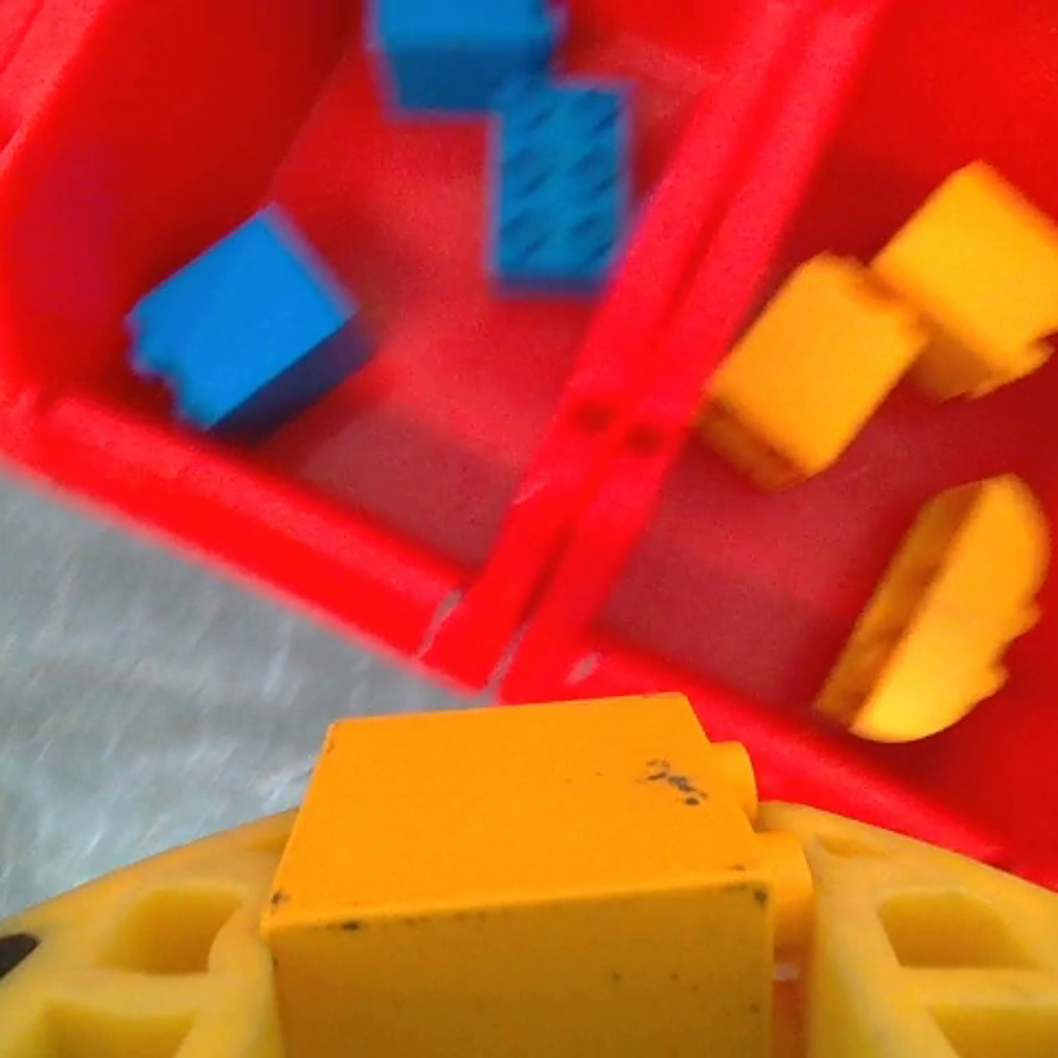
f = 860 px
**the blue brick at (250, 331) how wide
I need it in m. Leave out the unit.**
0.04

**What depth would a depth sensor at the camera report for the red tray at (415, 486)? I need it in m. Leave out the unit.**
0.22

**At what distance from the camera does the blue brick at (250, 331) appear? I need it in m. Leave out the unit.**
0.19

